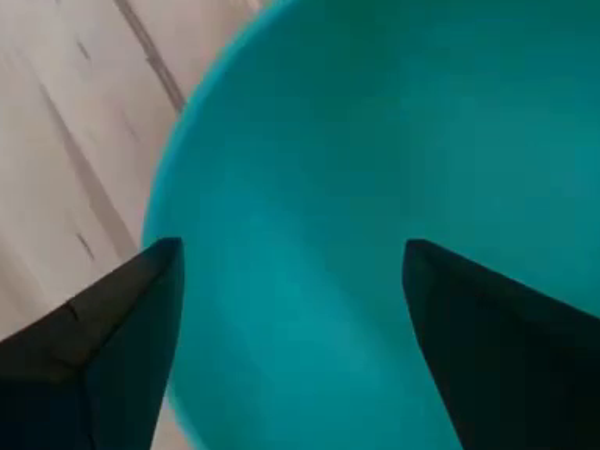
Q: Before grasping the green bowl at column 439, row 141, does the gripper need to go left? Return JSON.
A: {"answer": false}
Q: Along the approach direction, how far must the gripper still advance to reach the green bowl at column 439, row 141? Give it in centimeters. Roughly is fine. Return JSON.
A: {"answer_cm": 8}
